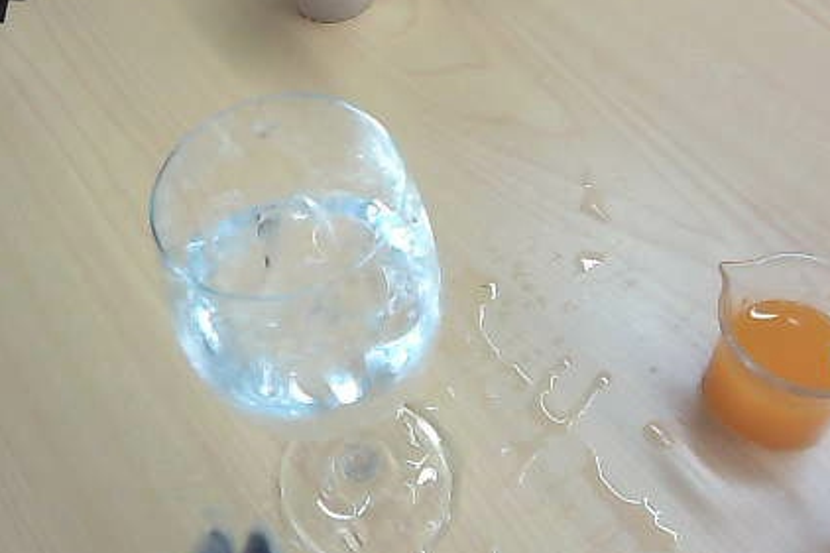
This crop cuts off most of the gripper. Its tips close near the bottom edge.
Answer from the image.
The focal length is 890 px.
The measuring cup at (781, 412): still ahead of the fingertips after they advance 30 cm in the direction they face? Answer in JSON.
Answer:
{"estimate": false}
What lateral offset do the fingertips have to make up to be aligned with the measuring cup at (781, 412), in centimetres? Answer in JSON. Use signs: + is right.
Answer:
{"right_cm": 17.6}
